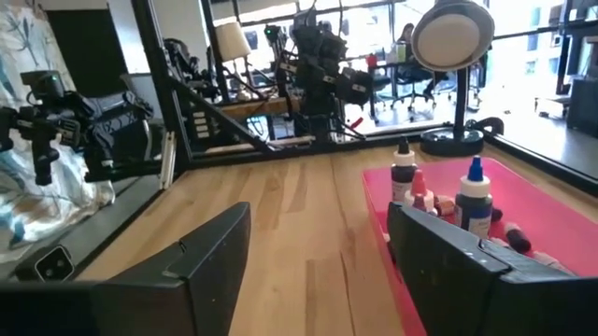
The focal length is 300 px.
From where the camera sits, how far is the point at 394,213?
10.4 centimetres

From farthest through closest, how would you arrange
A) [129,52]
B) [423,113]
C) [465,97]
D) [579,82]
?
[423,113] > [129,52] > [579,82] > [465,97]

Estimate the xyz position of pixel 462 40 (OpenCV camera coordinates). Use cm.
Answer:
(28.8, -22.4, 52.8)

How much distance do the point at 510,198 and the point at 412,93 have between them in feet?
13.587

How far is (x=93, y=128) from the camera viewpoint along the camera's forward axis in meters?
0.742

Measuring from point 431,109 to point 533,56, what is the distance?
4.065ft

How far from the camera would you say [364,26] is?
4076 mm

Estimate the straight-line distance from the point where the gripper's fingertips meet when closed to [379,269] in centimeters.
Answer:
27.2

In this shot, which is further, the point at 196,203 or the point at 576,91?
the point at 576,91

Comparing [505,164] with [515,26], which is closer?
[505,164]

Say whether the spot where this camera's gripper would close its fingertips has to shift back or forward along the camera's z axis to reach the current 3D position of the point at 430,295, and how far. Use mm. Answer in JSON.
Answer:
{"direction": "back", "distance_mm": 27}

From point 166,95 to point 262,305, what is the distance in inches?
23.39

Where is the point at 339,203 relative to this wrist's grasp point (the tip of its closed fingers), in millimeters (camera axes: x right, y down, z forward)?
(59, 40, 407)

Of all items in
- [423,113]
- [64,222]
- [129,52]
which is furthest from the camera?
[423,113]

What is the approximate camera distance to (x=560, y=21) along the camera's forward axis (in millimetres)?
3203

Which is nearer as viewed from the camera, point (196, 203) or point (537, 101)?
point (196, 203)

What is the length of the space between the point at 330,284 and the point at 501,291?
0.298 meters

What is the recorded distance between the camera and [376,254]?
1.231 ft

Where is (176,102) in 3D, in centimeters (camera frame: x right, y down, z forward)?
(-30.0, -16.3, 74.6)

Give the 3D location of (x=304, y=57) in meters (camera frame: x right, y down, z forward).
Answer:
(0.011, -0.218, 0.596)

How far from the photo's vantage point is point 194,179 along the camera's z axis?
2.384 feet

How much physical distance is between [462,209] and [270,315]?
0.744 feet

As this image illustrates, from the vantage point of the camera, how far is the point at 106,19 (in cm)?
296.2

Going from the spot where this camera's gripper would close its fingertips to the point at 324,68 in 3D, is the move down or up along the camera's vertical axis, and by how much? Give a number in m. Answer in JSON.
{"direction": "up", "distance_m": 0.212}

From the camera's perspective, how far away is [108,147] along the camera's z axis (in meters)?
0.782

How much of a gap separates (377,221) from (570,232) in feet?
0.701

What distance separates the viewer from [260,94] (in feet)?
6.521
